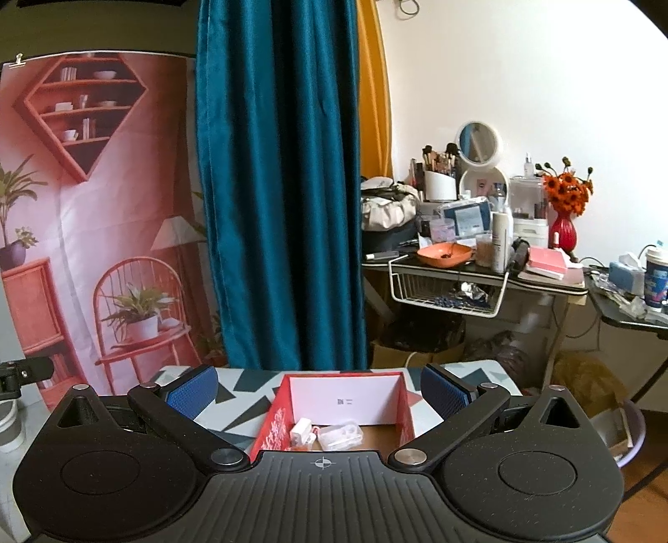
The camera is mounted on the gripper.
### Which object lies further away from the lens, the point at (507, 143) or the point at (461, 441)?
point at (507, 143)

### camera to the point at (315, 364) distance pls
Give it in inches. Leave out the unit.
34.4

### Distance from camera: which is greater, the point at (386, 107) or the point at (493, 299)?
point at (386, 107)

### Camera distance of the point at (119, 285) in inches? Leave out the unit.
39.8

